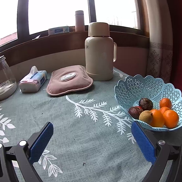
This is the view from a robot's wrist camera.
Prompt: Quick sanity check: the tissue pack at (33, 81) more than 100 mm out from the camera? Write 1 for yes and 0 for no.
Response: 1

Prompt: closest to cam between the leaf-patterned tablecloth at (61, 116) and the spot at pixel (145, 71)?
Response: The leaf-patterned tablecloth at (61, 116)

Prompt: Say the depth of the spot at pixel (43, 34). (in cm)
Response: 49.6 cm

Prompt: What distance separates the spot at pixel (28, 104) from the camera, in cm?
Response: 27.4 cm

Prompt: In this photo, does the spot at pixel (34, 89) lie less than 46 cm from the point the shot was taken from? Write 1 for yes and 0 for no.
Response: 1

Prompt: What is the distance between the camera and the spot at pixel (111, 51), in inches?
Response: 14.7 in

